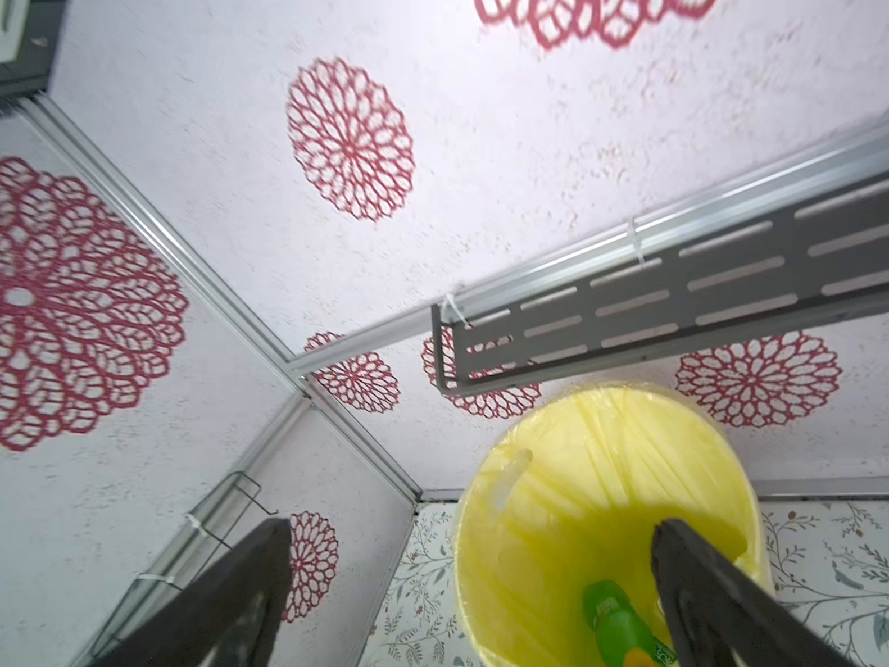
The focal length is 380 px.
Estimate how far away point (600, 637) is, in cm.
44.2
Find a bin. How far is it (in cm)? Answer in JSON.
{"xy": [576, 459], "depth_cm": 46.9}
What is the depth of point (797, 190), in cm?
30.8
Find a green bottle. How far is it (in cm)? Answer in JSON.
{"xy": [618, 626], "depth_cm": 43.6}
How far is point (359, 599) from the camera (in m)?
0.79
